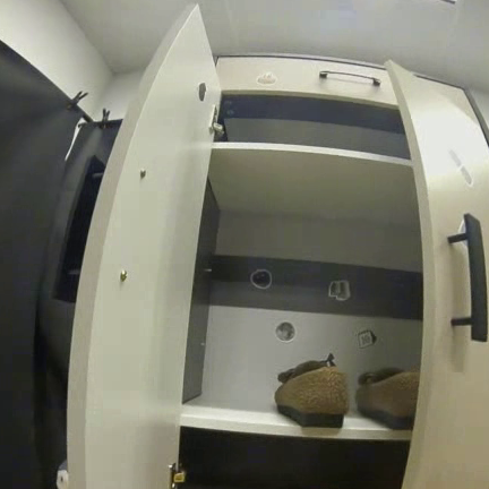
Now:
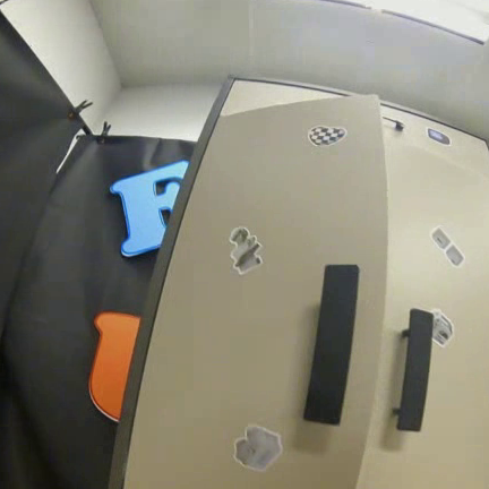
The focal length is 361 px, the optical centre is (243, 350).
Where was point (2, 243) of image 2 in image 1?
[25, 232]
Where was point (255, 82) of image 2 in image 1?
[239, 57]
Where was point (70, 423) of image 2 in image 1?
hidden
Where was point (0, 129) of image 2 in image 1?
[4, 128]
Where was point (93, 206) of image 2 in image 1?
hidden
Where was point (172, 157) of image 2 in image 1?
hidden
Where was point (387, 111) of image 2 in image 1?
[367, 69]
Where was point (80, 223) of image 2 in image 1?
hidden
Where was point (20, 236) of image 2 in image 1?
[41, 222]
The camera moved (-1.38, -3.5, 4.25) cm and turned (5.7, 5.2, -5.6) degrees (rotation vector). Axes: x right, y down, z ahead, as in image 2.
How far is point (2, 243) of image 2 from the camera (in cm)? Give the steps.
Match in image 1: (25, 232)
Lens distortion: too large to triangulate
Depth by eye ≈ 72.1 cm
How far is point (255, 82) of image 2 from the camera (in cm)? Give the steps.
Match in image 1: (239, 57)
Lens distortion: too large to triangulate
Depth by eye ≈ 45.6 cm
